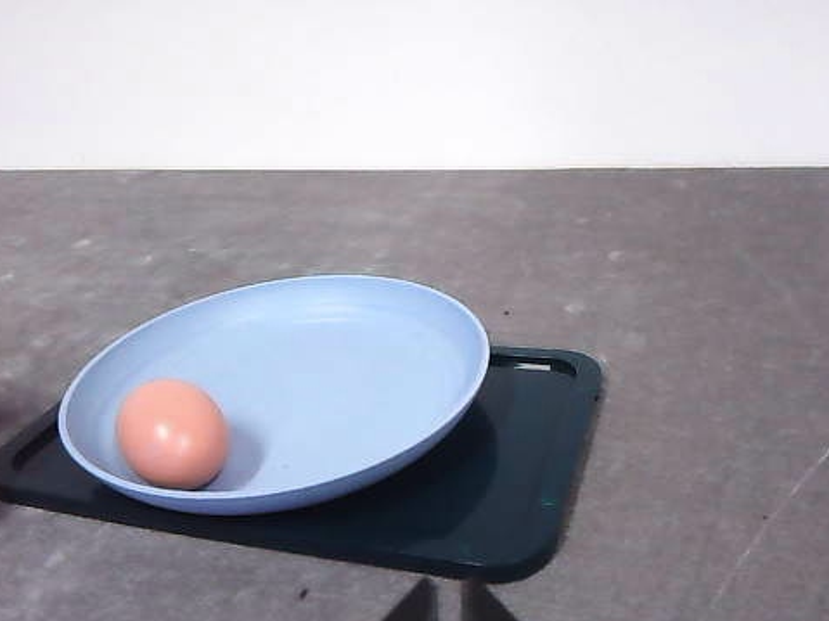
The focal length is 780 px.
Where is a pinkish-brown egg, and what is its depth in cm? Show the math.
Location: (172, 428)
Opposite edges: (116, 434), (227, 434)
Size in pixels = 227 − 116 = 111 px
Physical size ≈ 4.4 cm
Depth = focal length × physical size ÷ size in pixels = 780 × 4.4 ÷ 111 = 30.9 cm
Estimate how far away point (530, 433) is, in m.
0.360
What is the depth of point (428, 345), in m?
0.410
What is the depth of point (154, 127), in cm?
79.4
